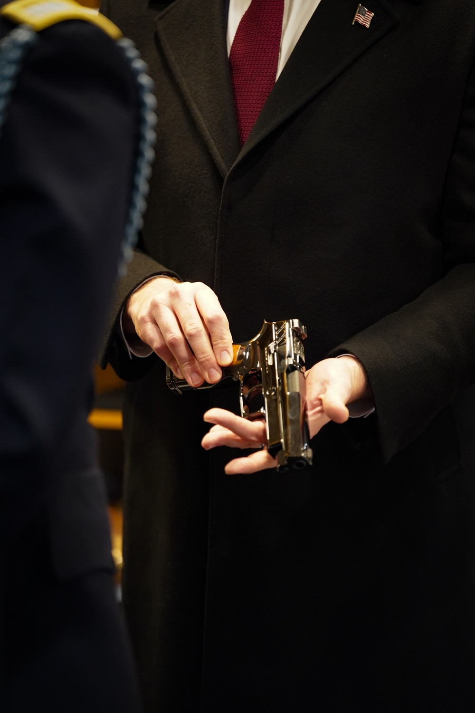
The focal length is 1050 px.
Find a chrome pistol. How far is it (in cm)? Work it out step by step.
Pixel: (270, 389)
Opposite edges: (253, 338), (298, 469)
Size in pixels = sqrt((298 - 253)**2 + (469 - 338)**2) = 139 px
Actual size ~ 17.1 cm
Depth = focal length * actual size / size in pixels = 1050 * 17.1 / 139 = 129.2 cm
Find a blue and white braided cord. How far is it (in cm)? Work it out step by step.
Pixel: (142, 150)
Opposite edges: (123, 274), (132, 41)
Size in pixels = sqrt((132 - 123)**2 + (274 - 41)**2) = 233 px
Actual size ~ 22.7 cm
Depth = focal length * actual size / size in pixels = 1050 * 22.7 / 233 = 102.3 cm
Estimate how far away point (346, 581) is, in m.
1.53
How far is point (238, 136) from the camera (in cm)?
151.7
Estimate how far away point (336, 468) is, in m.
1.53
